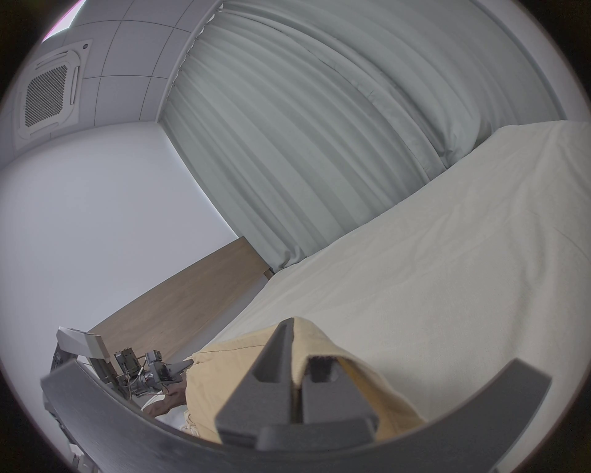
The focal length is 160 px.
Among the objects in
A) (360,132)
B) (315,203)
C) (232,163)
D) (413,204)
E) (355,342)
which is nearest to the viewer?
(355,342)

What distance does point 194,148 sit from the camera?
129.3cm

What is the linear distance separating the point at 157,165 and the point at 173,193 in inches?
16.42

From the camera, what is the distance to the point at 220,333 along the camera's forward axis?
82.3 cm

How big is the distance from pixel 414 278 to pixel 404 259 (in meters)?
0.090

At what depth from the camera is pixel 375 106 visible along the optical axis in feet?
2.095

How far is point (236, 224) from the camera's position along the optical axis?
138.0 cm

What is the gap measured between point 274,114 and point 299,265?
1.063m

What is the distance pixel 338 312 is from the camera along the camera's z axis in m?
0.368

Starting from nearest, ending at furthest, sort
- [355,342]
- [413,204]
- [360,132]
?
[355,342], [413,204], [360,132]

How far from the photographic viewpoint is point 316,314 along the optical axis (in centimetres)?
42.6

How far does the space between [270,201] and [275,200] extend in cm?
4.0

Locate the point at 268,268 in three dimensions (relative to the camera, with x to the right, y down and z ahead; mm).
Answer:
(-239, 289, 1427)

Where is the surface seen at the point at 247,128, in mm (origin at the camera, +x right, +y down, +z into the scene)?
(-354, -804, 1018)

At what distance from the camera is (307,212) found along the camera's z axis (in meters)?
1.084

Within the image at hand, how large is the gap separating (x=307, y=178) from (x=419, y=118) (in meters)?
0.759

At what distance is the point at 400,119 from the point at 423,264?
30.61 inches

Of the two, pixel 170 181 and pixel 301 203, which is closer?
pixel 301 203

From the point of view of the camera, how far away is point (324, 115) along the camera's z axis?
792 millimetres

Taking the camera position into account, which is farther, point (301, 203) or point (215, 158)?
point (215, 158)

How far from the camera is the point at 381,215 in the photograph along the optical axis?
84.6cm

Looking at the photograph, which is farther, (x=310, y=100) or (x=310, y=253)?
(x=310, y=253)

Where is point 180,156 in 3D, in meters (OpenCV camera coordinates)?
(-1.261, -0.885, 1.414)
